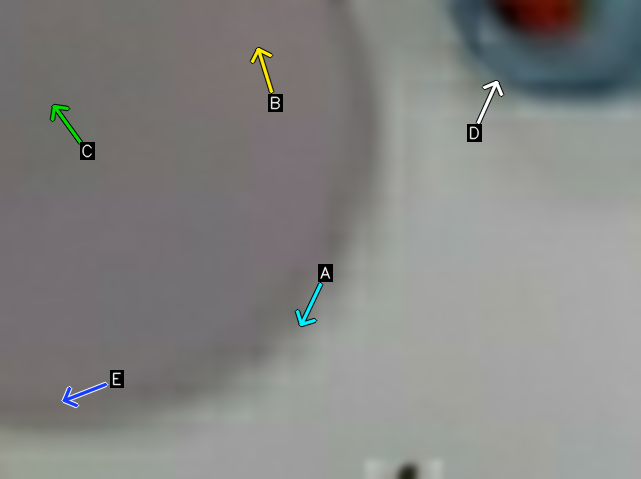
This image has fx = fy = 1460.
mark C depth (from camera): 0.56 m
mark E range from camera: 0.56 m
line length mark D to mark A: 0.12 m
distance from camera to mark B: 0.56 m
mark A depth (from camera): 0.56 m
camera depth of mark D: 0.56 m
